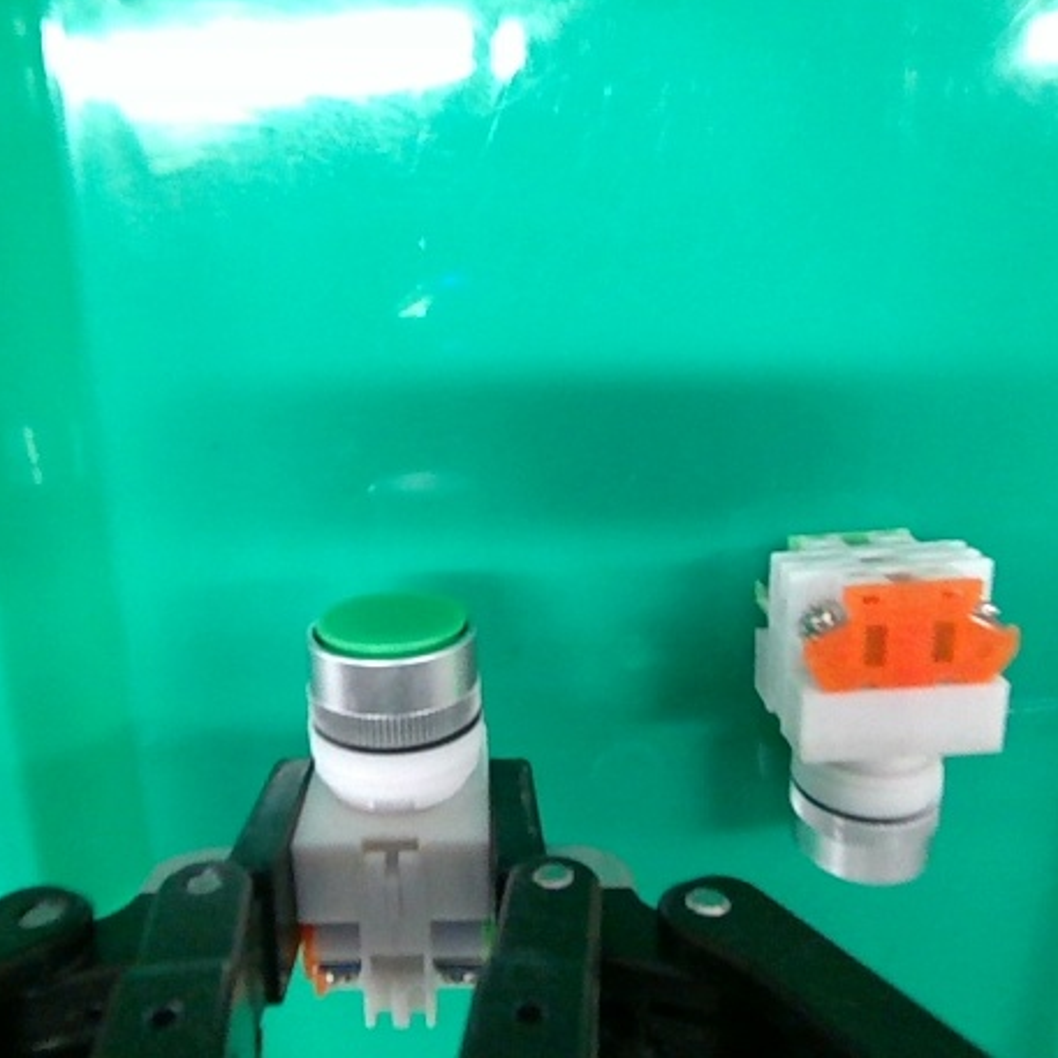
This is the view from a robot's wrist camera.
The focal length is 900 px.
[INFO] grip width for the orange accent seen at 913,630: 2 cm
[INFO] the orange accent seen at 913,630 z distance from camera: 16 cm
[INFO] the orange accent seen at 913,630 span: 4 cm
